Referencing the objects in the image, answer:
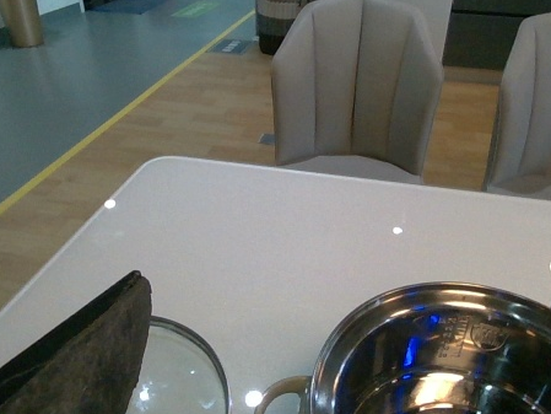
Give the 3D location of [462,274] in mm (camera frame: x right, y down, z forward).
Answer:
(244, 88, 630)

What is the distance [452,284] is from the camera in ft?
1.297

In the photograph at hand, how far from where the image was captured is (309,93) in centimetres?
141.7

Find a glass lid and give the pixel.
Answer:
[178, 404]

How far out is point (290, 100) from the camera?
1394 millimetres

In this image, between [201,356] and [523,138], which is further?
[523,138]

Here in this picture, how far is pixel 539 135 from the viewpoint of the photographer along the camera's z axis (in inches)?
51.09

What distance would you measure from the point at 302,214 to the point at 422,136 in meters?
0.717

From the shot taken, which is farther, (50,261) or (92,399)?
(50,261)

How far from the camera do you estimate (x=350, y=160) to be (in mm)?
1488

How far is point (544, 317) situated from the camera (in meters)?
0.367

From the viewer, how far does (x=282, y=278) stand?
0.632 metres

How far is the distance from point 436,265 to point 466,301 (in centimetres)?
26.5

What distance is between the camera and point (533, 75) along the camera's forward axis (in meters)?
1.219

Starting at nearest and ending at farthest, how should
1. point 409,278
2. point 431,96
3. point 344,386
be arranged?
point 344,386 → point 409,278 → point 431,96

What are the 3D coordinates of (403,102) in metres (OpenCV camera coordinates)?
(0.358, -0.293, 1.347)

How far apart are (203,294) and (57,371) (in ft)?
1.794

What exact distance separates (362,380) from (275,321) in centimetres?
20.0
